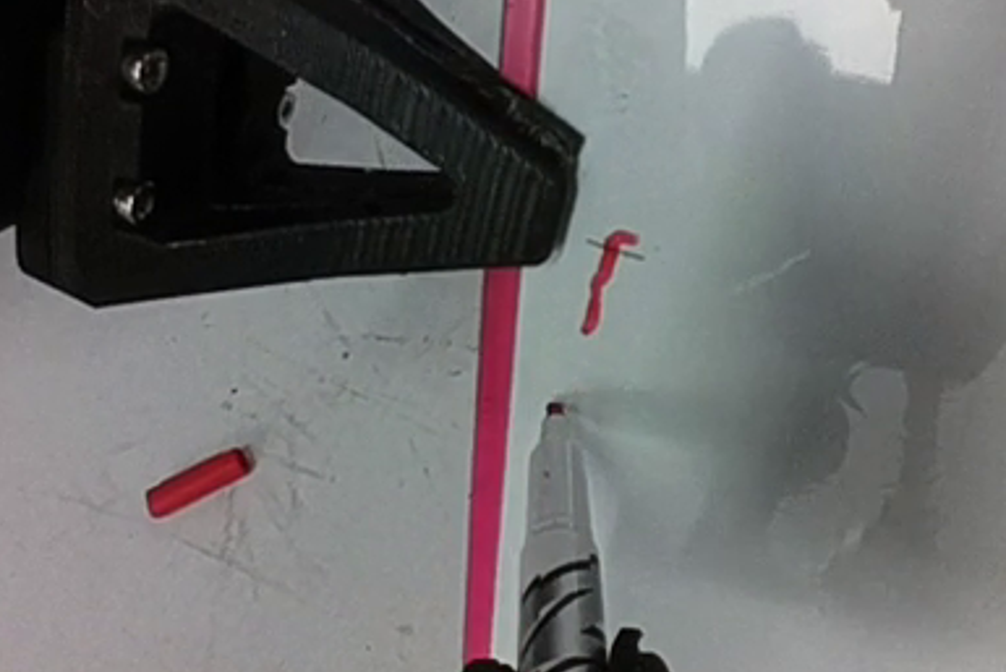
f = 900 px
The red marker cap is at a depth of 30.6 cm.
